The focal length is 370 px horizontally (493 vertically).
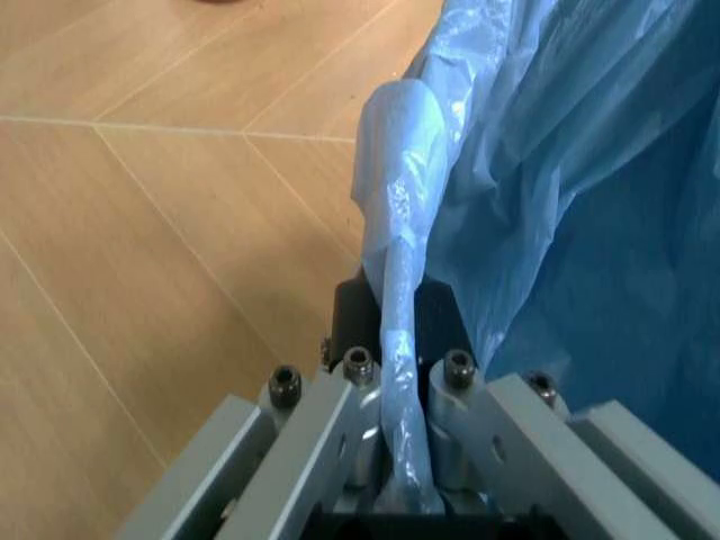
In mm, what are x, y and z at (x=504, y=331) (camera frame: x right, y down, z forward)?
(97, 30, 240)

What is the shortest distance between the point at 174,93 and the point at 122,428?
0.354m

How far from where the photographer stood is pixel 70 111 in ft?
1.611

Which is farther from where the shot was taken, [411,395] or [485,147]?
[485,147]

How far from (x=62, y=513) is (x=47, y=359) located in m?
0.122

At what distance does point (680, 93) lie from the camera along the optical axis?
160mm

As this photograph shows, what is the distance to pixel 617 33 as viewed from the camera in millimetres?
153

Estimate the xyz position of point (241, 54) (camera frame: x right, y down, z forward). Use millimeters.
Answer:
(-187, -260, 579)

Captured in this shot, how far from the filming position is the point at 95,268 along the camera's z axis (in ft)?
1.399

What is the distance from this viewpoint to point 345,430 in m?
0.082

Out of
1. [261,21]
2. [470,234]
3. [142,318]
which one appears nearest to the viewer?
[470,234]

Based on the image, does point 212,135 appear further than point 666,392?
Yes

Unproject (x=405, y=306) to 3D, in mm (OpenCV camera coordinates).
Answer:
(13, 7, 98)

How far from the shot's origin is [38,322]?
0.397 m

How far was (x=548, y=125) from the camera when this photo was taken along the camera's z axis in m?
0.178

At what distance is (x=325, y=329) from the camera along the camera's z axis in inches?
17.63

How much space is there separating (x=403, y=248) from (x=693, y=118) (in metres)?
0.158

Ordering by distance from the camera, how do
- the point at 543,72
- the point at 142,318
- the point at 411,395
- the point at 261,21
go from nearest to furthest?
the point at 411,395 → the point at 543,72 → the point at 142,318 → the point at 261,21

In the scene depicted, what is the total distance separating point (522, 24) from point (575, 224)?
0.095 m

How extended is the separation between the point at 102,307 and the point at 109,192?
12.0 cm

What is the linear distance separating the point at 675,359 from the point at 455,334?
0.523 ft

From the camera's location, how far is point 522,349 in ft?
0.796

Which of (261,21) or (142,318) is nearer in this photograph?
(142,318)
